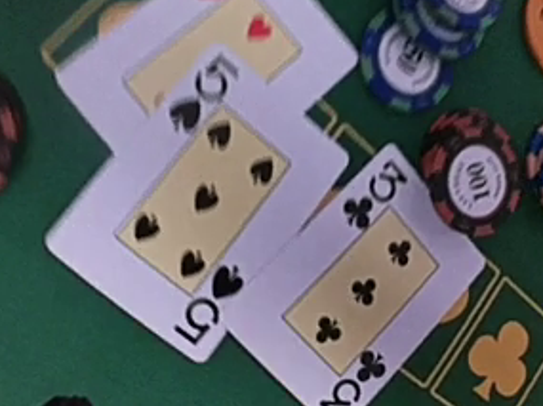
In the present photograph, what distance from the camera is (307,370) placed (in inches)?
8.59

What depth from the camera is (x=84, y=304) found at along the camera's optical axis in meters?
0.20

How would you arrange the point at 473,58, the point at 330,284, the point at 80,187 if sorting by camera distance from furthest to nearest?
the point at 473,58 > the point at 330,284 > the point at 80,187

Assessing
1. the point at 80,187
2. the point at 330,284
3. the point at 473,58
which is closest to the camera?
the point at 80,187

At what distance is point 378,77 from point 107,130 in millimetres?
96

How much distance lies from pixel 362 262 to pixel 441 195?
36mm

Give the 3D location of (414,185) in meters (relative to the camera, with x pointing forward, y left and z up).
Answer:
(0.233, -0.052, 0.006)

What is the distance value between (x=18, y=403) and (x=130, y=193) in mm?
77

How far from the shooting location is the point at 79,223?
196 mm

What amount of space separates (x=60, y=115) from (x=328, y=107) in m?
0.09

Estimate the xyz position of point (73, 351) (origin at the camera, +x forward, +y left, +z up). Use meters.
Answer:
(0.195, 0.062, -0.047)

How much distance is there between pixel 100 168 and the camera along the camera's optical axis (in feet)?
0.65

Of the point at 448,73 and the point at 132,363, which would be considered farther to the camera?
the point at 448,73

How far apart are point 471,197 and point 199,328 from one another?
4.17 inches

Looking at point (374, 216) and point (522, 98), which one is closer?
point (374, 216)

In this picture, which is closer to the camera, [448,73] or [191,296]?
[191,296]

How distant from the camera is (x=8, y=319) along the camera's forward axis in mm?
189

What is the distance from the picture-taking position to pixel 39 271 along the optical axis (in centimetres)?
19.2

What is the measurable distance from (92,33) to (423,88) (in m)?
0.12

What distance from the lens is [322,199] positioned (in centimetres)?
22.1

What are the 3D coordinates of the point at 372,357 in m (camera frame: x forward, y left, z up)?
(0.226, -0.035, -0.056)

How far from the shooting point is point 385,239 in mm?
228

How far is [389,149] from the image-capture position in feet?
0.76
